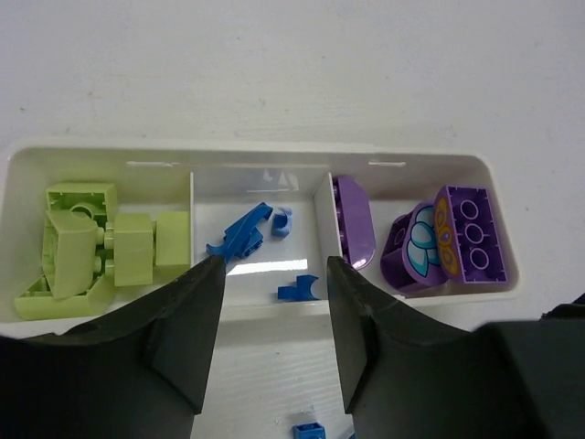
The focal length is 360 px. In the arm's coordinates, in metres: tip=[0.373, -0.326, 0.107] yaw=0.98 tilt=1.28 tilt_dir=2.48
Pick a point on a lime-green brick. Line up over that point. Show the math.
Lime-green brick: at (174, 228)
Spot straight below the gripper: (257, 301)
Offset right in the picture ≈ -0.053 m
Offset up in the picture ≈ 0.033 m
Picture right, in the arm's axes = (cos(yaw), sin(yaw)) = (cos(0.98), sin(0.98)) = (0.557, 0.830)
Picture up, in the arm's axes = (-sin(yaw), cos(yaw)) = (-0.830, 0.557)
Move = offset right × picture right + offset up × picture up = -0.053 × (0.557, 0.830) + 0.033 × (-0.830, 0.557) = (-0.057, -0.026) m
Target = tip + move = (0.373, -0.326) + (-0.057, -0.026) = (0.316, -0.352) m
Distance to move = √((-0.057)² + (-0.026)²) = 0.063 m
Lined up already (within 0.02 m)? 0.063 ≥ 0.02, so no
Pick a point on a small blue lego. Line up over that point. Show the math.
Small blue lego: at (299, 293)
Spot straight below the gripper: (257, 301)
Offset right in the picture ≈ 0.025 m
Offset up in the picture ≈ 0.004 m
Picture right, in the arm's axes = (cos(yaw), sin(yaw)) = (cos(0.98), sin(0.98)) = (0.557, 0.830)
Picture up, in the arm's axes = (-sin(yaw), cos(yaw)) = (-0.830, 0.557)
Move = offset right × picture right + offset up × picture up = 0.025 × (0.557, 0.830) + 0.004 × (-0.830, 0.557) = (0.011, 0.023) m
Target = tip + move = (0.373, -0.326) + (0.011, 0.023) = (0.384, -0.303) m
Distance to move = √(0.011² + 0.023²) = 0.025 m
Lined up already (within 0.02 m)? 0.025 ≥ 0.02, so no
